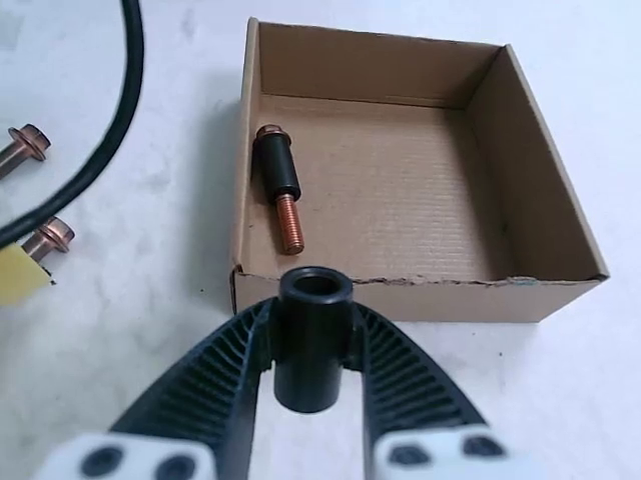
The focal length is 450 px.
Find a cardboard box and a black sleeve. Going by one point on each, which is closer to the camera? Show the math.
Cardboard box: pixel (481, 290), depth ≈ 19.5 cm
Black sleeve: pixel (312, 341), depth ≈ 12.4 cm
Comparison: 12.4 < 19.5
Answer: black sleeve
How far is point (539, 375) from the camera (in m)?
0.218
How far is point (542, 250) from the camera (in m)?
0.234
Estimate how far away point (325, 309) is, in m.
0.119
